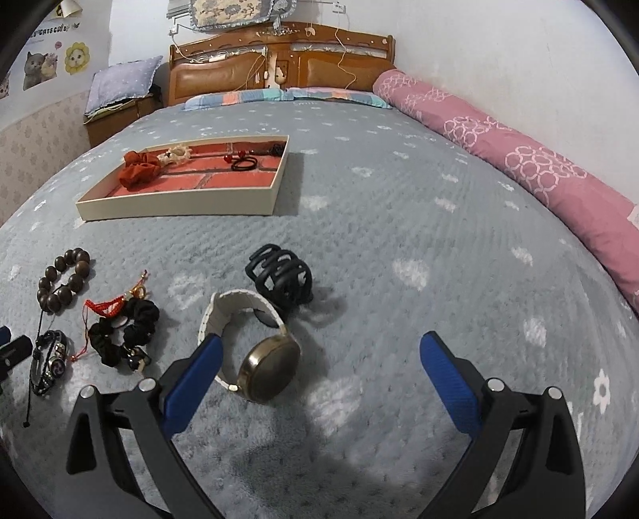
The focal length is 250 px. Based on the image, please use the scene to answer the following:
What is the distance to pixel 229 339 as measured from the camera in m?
0.159

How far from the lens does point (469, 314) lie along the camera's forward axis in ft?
0.581

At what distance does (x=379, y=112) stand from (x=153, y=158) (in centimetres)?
109.1

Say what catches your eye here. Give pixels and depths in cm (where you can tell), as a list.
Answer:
- red tassel charm (106, 308)
- black scrunchie (124, 331)
- tray (179, 207): 25.5 cm
- red scrunchie (137, 169): 29.9 cm
- bed (399, 224): 27.3 cm
- watch (260, 351): 11.7 cm

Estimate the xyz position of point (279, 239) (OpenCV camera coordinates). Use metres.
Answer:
(-0.040, -0.022, 0.241)

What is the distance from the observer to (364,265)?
0.719ft

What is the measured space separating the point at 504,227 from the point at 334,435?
356 millimetres

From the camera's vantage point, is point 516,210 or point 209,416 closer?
point 209,416

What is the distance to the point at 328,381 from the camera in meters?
0.139

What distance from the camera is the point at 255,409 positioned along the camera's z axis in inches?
4.79

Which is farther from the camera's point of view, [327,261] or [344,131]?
[344,131]

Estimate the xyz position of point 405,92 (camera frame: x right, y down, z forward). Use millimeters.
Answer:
(497, -994, 1135)

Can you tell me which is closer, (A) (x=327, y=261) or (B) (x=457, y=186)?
(A) (x=327, y=261)

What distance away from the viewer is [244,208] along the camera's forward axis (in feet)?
0.864

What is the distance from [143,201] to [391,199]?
1.069ft

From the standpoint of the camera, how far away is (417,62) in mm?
1162

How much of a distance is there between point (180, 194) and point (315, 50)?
1.879 m

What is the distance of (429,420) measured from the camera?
11.4 centimetres
